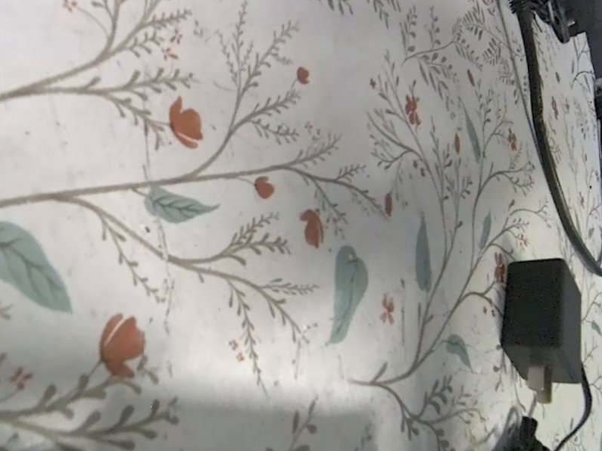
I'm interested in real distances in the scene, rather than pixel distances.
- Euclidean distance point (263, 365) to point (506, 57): 11.8 in
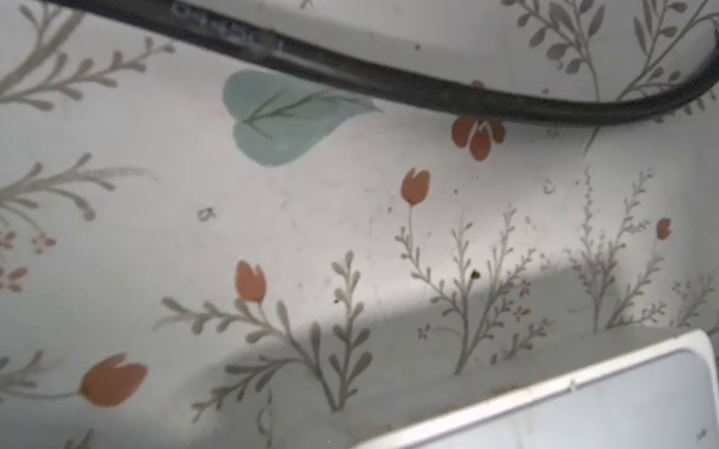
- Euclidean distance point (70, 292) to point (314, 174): 1.9 in
